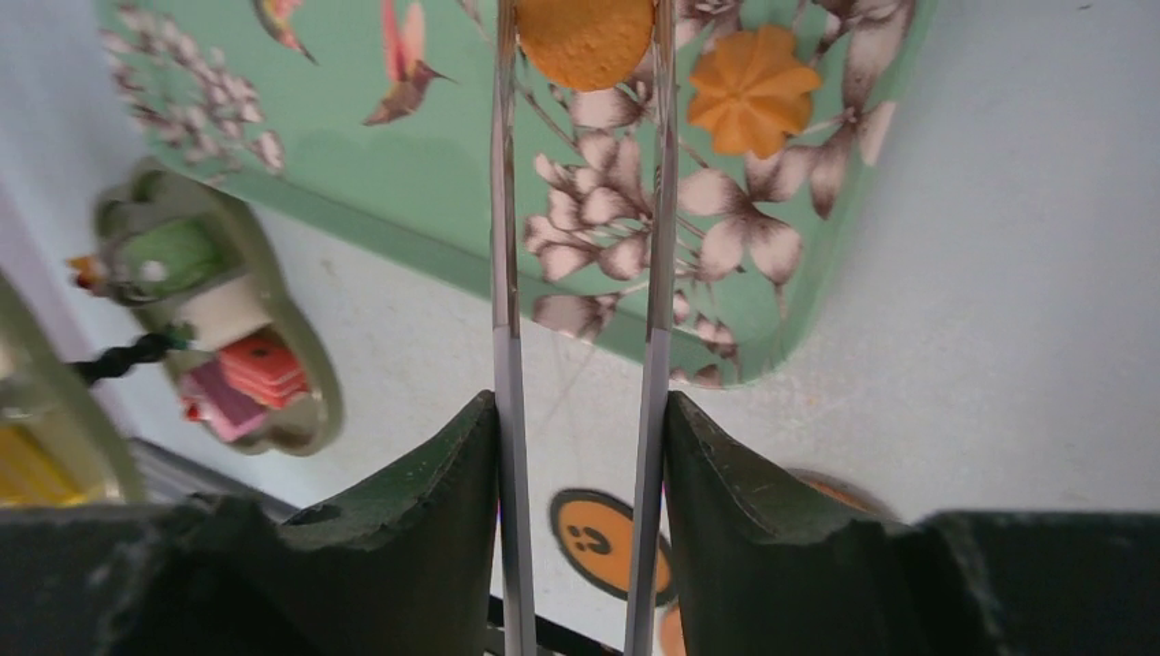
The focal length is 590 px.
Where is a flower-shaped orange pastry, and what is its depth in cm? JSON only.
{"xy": [753, 89], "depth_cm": 19.8}
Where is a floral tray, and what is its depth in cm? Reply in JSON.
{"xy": [398, 179], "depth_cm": 30.7}
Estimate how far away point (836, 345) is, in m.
0.231
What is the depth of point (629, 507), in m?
0.334
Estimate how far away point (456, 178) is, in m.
0.287
